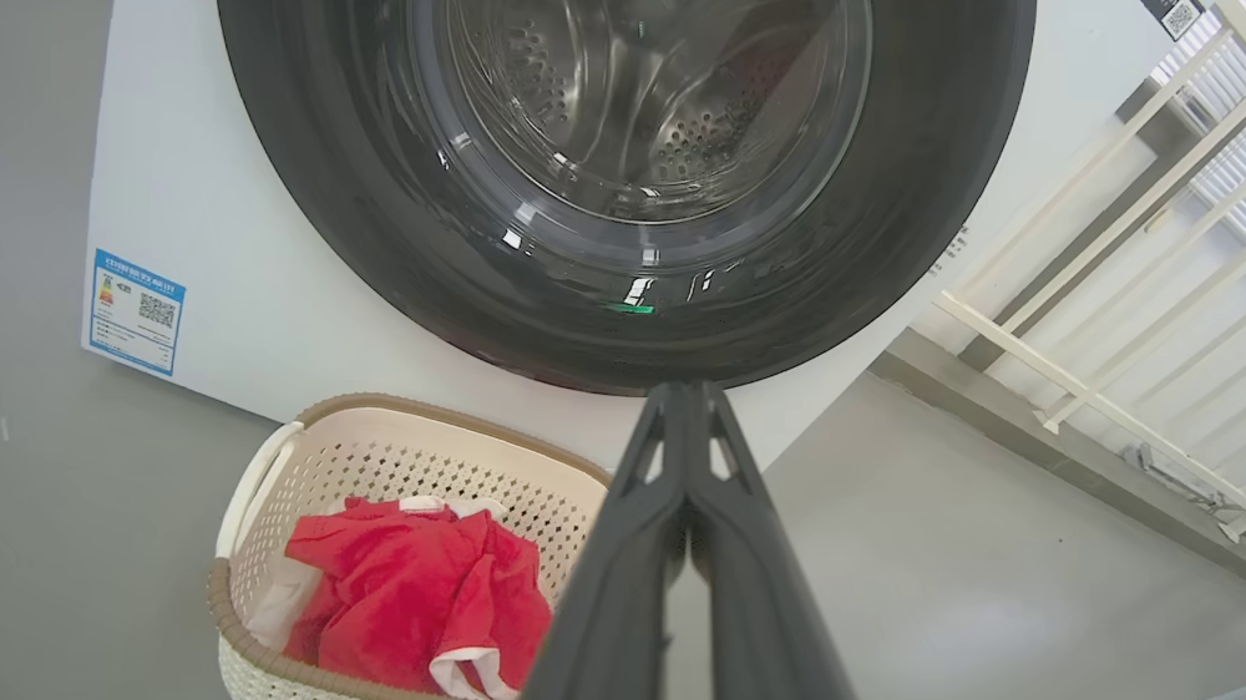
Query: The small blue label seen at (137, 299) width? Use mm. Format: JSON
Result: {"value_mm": 74}
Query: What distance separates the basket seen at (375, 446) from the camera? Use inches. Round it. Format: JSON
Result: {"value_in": 20}
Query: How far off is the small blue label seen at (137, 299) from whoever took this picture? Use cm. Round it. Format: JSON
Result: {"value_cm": 47}
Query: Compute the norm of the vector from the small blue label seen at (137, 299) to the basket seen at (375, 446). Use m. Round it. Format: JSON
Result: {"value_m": 0.22}
